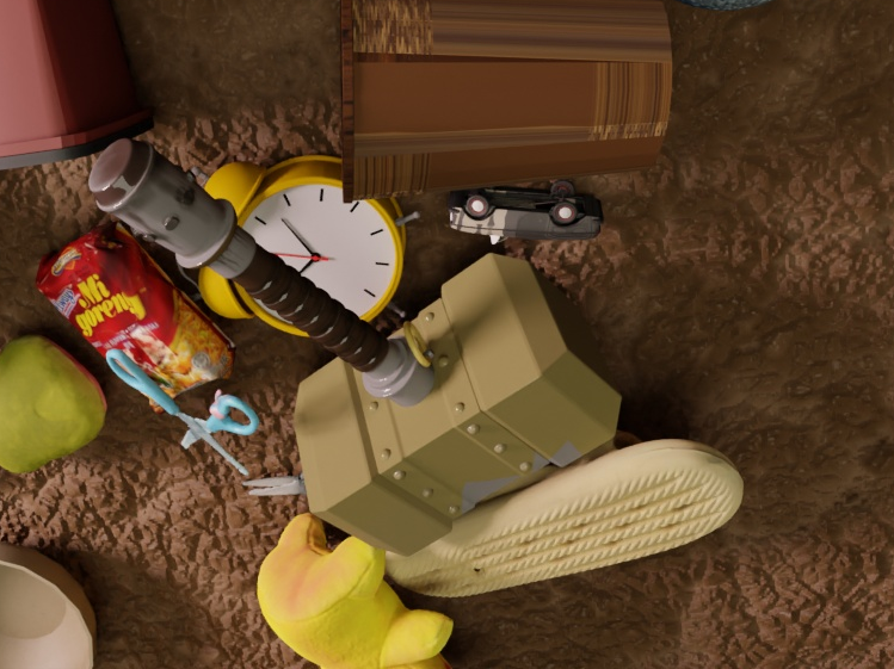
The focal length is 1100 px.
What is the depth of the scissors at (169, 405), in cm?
70.6
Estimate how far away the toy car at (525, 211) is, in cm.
67.3
